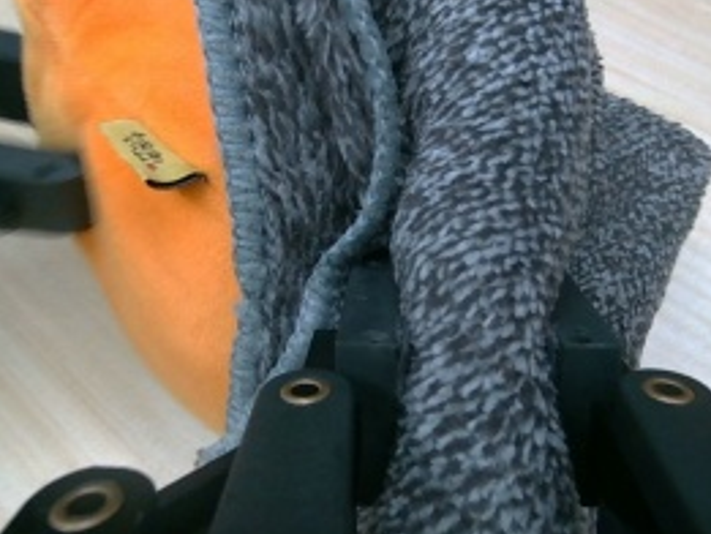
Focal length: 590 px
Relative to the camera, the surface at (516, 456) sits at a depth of 6.6cm.
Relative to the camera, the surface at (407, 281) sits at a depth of 7.9cm.
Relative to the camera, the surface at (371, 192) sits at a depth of 9.0cm.
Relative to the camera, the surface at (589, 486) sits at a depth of 7.4cm.
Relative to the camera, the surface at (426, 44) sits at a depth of 8.6cm.
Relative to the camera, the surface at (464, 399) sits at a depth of 6.9cm.
